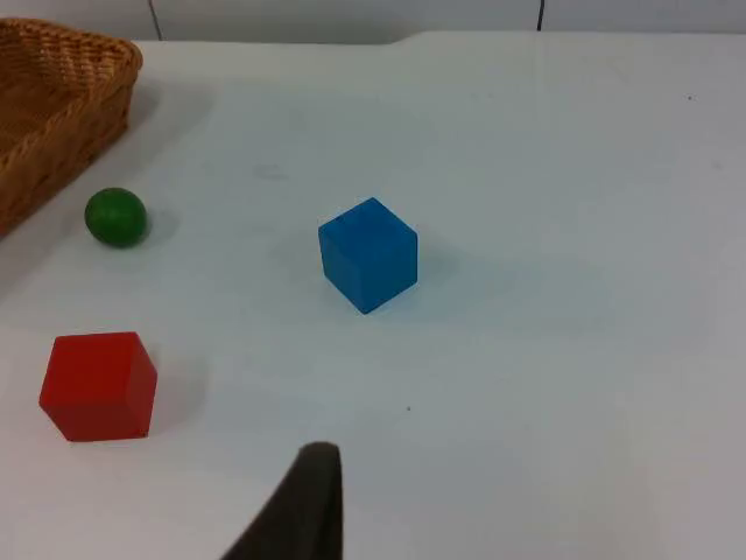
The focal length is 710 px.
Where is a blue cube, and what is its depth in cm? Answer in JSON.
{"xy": [370, 252], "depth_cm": 46.6}
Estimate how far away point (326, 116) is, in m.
0.651
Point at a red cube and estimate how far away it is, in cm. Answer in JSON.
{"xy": [99, 386], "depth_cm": 40.9}
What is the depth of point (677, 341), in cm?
47.5
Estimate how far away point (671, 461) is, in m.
0.420
